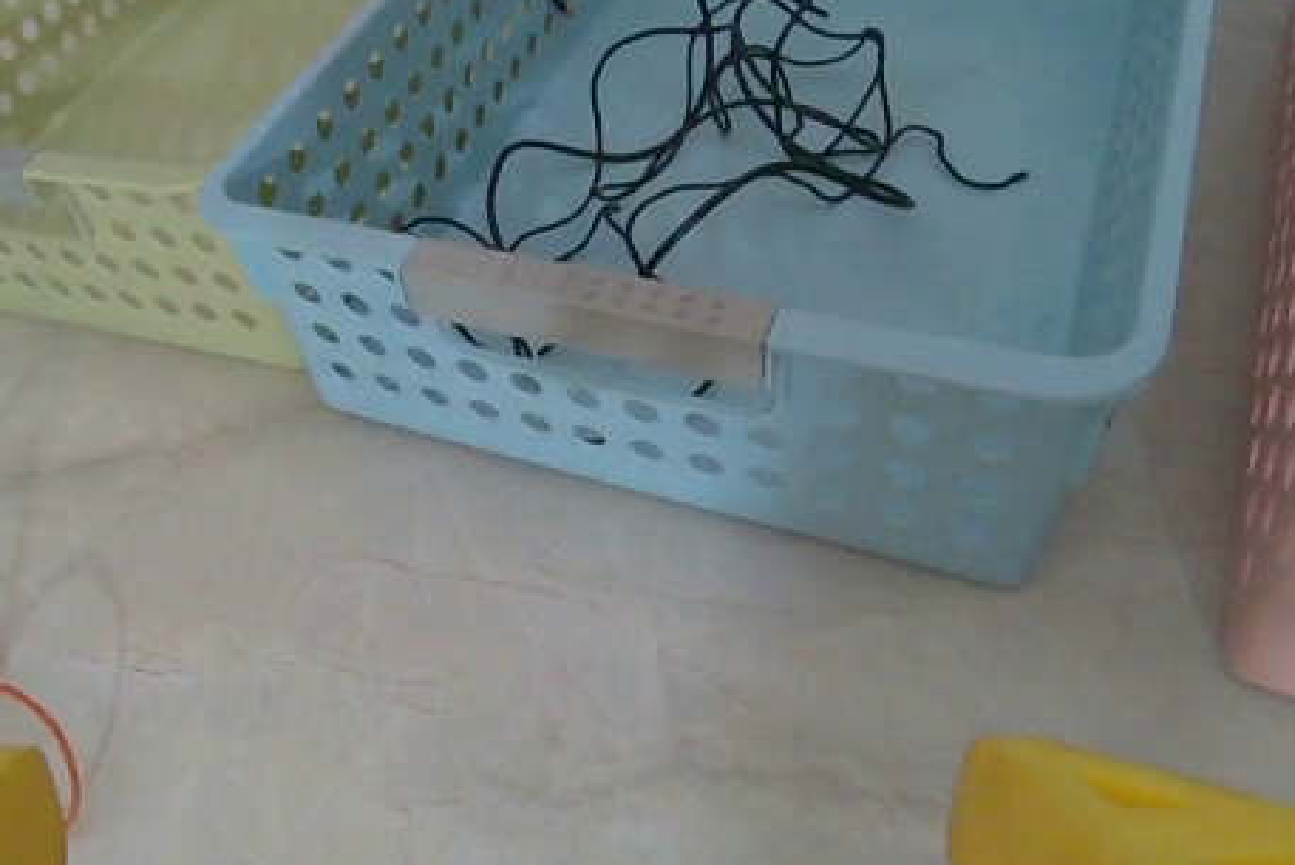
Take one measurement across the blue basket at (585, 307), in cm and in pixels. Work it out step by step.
Real span ≈ 20.7 cm
Edge pixels: (320, 61), (1189, 171)
Span in the image = √((1189 − 320)² + (171 − 61)²) = 876 px
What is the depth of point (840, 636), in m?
0.252
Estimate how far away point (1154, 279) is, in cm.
19.9
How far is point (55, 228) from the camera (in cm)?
32.3
